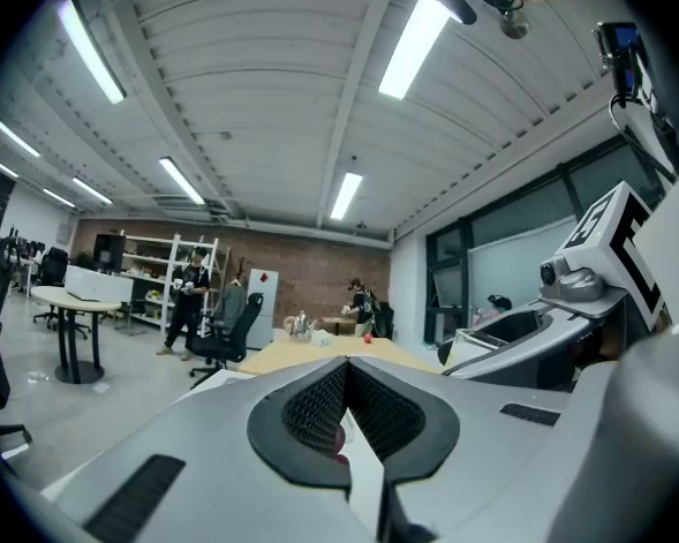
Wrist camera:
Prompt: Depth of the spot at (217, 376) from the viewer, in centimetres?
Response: 50.3 cm.

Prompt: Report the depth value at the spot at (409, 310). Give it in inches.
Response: 127.7 in.

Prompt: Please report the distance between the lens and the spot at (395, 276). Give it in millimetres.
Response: 3979 mm.

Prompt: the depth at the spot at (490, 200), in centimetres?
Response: 189.9 cm.

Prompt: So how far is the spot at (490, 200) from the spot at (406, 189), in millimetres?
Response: 1277 mm.

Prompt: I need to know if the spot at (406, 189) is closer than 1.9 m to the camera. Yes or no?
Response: No.

